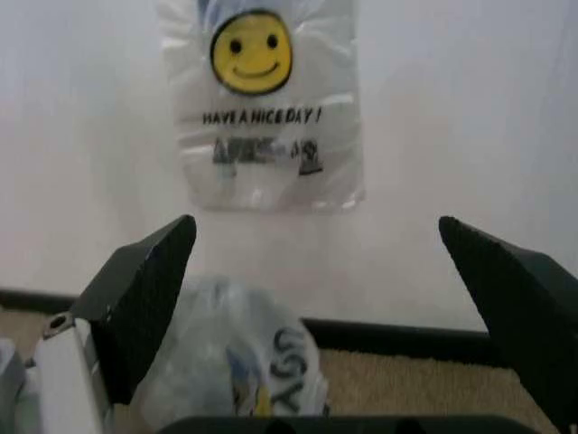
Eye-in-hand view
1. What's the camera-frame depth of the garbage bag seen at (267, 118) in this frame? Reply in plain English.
Looking through the camera, the garbage bag seen at (267, 118) is about 0.447 m away.
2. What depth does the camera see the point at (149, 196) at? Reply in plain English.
The z-distance from the camera to the point at (149, 196) is 0.559 m.
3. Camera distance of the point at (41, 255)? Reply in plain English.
The point at (41, 255) has a depth from the camera of 0.696 m.
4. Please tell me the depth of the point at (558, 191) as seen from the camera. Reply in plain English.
Relative to the camera, the point at (558, 191) sits at a depth of 0.392 m.
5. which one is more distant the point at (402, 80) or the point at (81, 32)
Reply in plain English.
Of the point at (402, 80) and the point at (81, 32), the more remote from the camera is the point at (81, 32).
